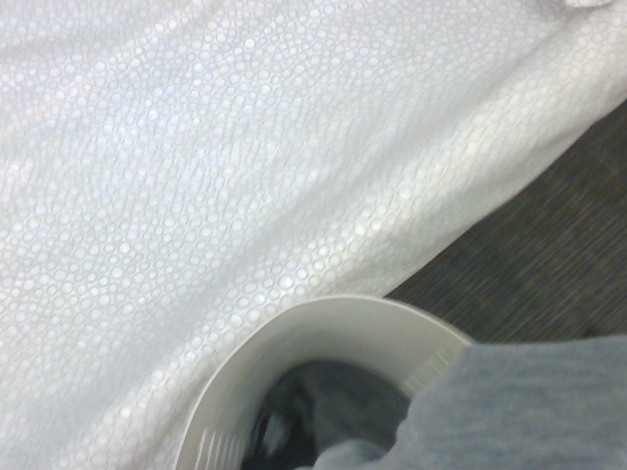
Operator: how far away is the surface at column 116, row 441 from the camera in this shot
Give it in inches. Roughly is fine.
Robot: 31 in
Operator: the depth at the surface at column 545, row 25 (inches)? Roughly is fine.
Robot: 41 in
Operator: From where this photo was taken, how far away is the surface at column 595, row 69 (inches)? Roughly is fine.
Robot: 35 in
